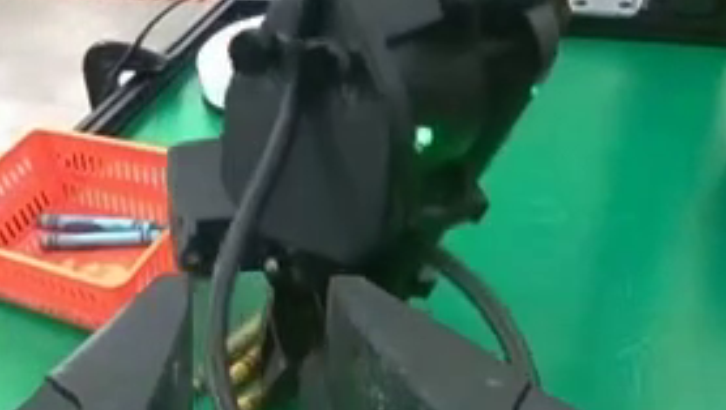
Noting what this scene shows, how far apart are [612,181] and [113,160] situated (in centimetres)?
29.4

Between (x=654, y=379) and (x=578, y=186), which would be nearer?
(x=654, y=379)

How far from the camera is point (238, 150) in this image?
10.07 inches

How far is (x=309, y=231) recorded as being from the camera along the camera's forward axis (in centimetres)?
24.8

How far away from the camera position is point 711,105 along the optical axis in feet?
1.914

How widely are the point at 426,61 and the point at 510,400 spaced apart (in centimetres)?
17.9

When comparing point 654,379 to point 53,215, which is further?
point 53,215

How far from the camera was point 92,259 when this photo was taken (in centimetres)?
49.5

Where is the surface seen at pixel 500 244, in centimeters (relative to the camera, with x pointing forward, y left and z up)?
(49.1, -7.2, -2.1)

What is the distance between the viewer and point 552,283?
46.4 cm

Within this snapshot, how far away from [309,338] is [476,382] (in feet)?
0.859

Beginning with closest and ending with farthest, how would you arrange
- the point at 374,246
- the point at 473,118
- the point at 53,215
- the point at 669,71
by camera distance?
1. the point at 374,246
2. the point at 473,118
3. the point at 53,215
4. the point at 669,71

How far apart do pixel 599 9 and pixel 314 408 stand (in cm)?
45.7

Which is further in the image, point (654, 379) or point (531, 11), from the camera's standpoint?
point (654, 379)

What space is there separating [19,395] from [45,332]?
44 millimetres

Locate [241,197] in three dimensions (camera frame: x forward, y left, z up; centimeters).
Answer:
(26.0, 3.8, 0.2)

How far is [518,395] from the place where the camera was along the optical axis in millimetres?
77

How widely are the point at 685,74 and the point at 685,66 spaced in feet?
0.039

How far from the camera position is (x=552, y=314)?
17.62 inches

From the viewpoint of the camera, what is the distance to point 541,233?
49.7 cm

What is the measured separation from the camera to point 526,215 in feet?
1.673

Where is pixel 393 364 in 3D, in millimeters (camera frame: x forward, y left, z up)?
(84, -2, -15)

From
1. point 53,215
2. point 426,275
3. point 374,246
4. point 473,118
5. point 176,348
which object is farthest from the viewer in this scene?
point 53,215
